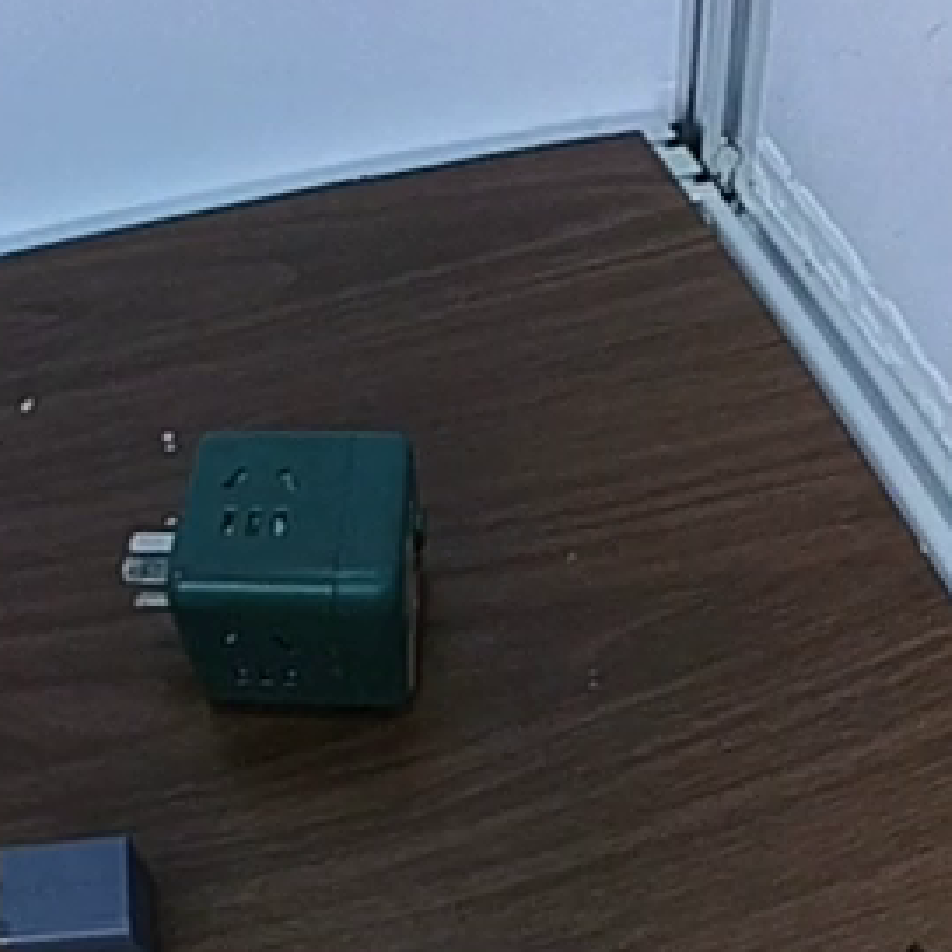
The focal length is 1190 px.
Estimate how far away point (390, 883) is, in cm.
27.9
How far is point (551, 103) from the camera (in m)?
0.517
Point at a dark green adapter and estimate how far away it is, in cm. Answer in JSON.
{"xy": [288, 561], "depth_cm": 28.2}
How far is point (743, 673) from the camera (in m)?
0.310
